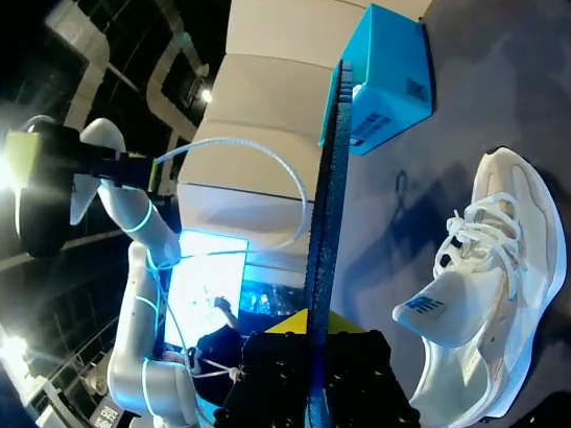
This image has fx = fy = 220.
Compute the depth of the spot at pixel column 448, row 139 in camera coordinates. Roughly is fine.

~0.27 metres

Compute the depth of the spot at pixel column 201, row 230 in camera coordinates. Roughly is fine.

~1.93 metres

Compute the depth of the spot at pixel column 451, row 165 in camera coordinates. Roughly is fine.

~0.26 metres

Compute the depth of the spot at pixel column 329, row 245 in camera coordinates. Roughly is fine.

~0.08 metres

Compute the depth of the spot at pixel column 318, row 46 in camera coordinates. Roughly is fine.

~1.68 metres

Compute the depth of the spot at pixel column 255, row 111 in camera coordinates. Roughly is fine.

~1.92 metres

